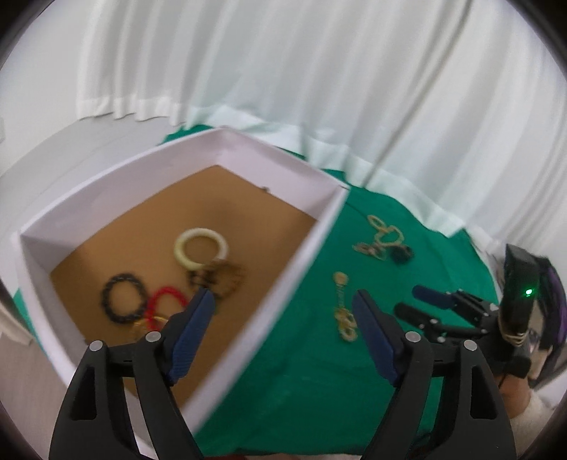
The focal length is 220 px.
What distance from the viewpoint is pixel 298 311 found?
0.307 m

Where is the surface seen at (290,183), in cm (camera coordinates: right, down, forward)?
(2.1, -10.8, 44.7)

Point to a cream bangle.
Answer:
[200, 247]

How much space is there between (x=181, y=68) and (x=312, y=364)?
836mm

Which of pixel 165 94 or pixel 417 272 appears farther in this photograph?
pixel 165 94

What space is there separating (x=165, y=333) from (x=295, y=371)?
22.6 centimetres

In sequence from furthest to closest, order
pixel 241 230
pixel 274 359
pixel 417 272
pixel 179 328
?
pixel 417 272, pixel 241 230, pixel 274 359, pixel 179 328

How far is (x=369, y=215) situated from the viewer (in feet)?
1.835

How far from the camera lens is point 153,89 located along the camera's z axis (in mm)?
562

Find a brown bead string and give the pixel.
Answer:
(220,278)

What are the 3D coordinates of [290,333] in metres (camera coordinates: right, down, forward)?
(0.013, 0.136, 0.277)

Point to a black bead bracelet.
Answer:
(124, 299)

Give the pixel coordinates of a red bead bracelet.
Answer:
(167, 301)

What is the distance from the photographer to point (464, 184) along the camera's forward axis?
527 mm

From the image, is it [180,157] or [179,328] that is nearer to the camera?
[179,328]

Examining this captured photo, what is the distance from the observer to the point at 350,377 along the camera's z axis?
248 millimetres

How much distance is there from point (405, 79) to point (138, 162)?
67.7cm

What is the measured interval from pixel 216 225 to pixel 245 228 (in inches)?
2.03

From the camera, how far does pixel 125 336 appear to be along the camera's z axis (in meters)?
0.192

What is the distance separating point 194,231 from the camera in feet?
1.083

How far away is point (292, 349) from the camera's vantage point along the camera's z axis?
26.2 cm
